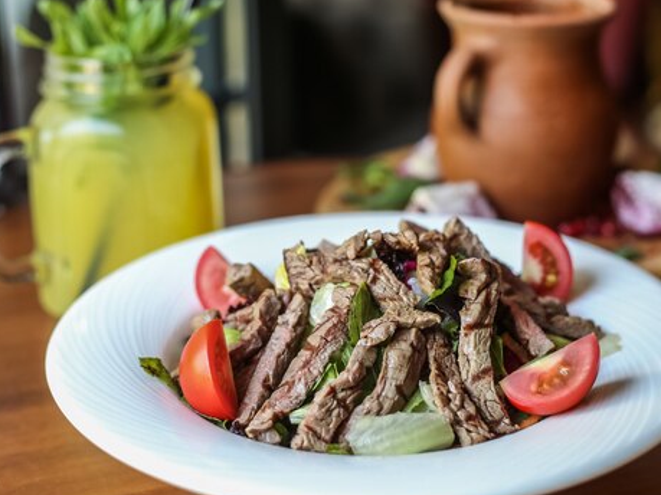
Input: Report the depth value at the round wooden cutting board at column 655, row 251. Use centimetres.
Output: about 88.6 centimetres
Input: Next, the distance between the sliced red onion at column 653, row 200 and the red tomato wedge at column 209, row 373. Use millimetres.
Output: about 332 millimetres
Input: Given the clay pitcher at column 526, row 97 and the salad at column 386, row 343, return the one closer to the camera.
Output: the salad
